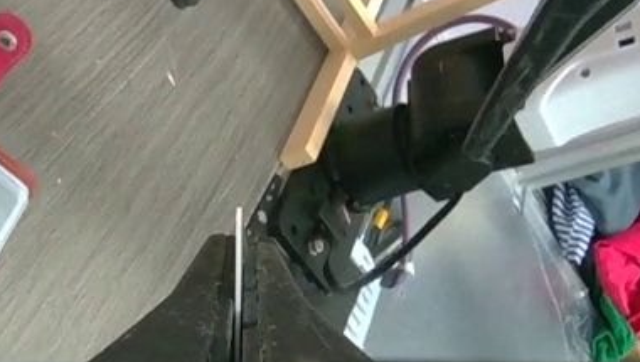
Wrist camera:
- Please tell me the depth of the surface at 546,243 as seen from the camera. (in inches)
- It's about 34 in away.
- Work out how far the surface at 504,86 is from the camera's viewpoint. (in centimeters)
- The depth is 19 cm.
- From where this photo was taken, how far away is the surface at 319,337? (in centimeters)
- I'd estimate 9 cm.
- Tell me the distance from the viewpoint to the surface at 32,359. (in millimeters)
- About 304 mm.
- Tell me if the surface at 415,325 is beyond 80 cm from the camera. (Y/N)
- N.
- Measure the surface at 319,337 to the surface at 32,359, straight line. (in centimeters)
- The distance is about 25 cm.
